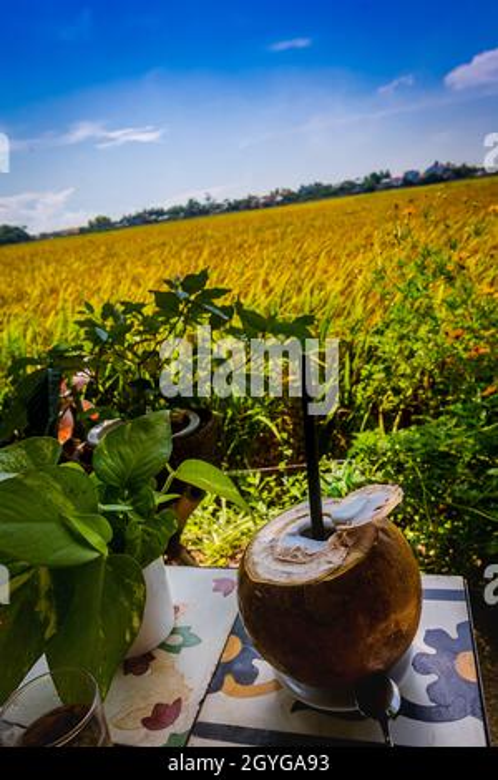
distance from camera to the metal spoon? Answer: about 50.9 cm
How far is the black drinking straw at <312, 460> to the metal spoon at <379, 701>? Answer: about 17.3 cm
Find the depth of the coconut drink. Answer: about 48.2 cm
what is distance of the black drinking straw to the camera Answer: about 53.1 cm
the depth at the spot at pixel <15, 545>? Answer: about 44.3 cm
